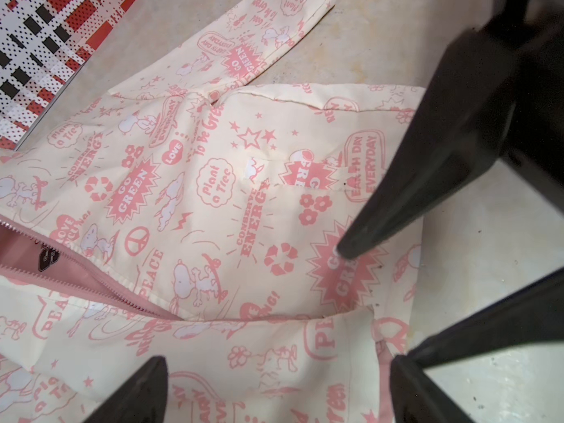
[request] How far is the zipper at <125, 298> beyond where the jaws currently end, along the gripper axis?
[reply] 13.9 centimeters or so.
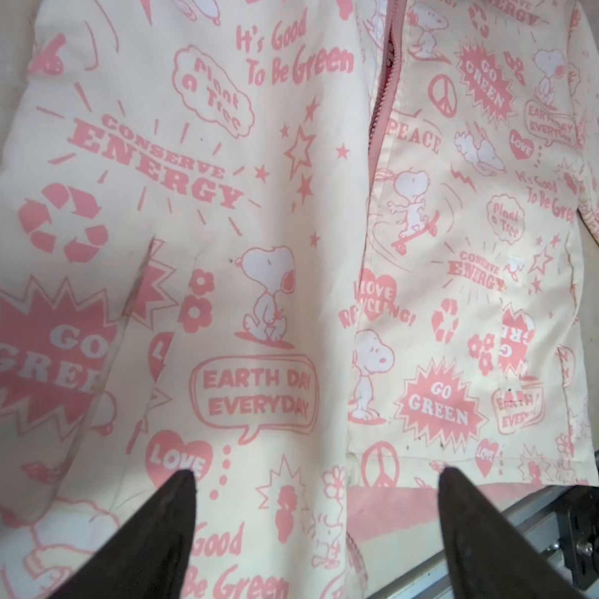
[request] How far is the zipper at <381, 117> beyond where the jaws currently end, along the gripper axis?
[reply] 19.5 centimeters or so.
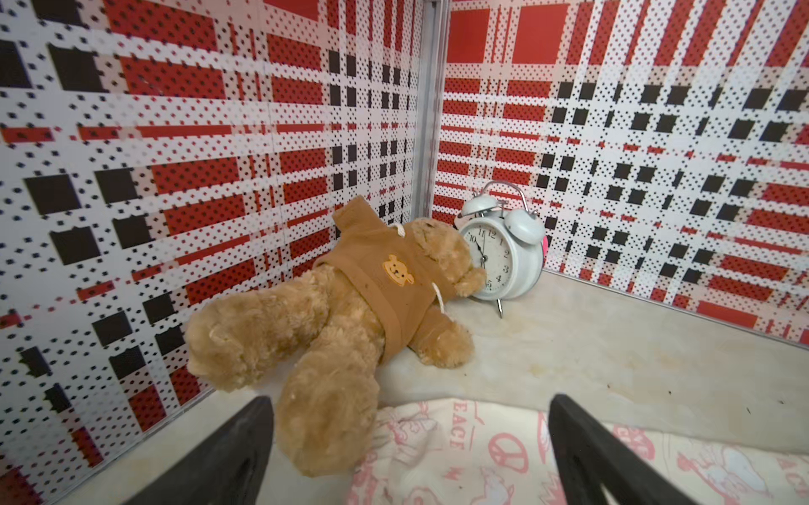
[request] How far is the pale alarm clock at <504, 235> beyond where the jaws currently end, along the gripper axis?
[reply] 24.8 centimeters or so.
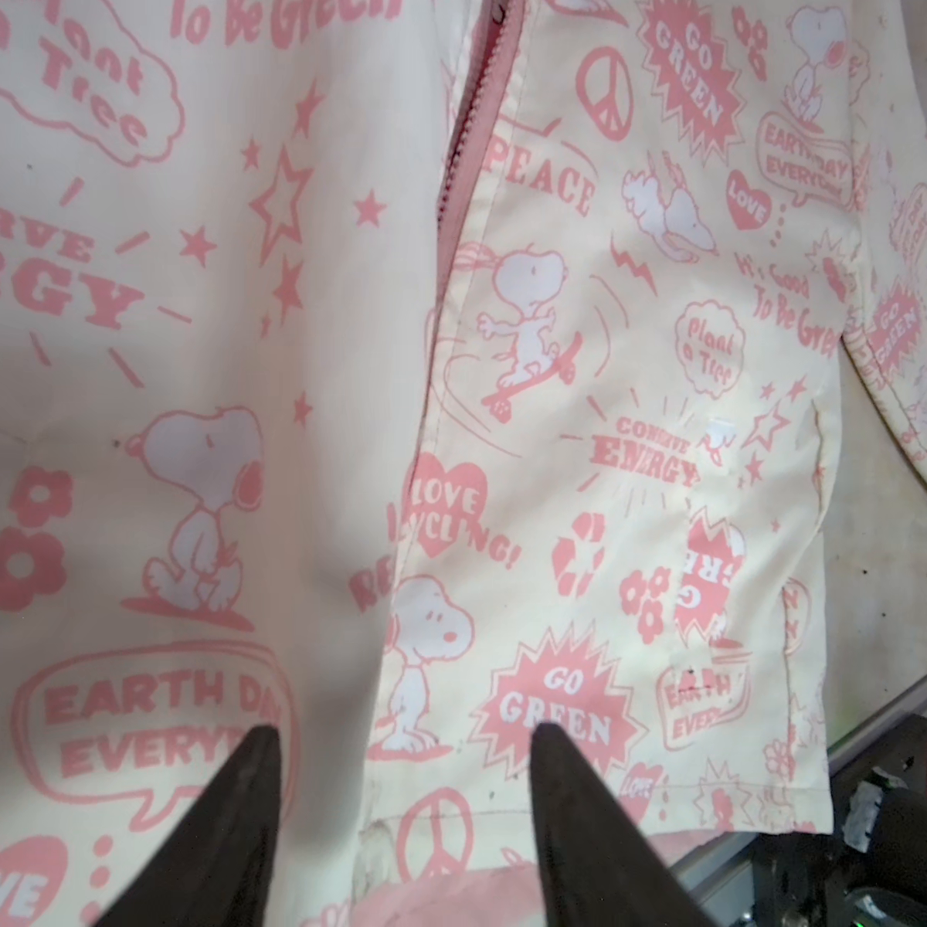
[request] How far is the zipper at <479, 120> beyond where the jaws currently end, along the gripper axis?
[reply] 13.6 centimeters or so.
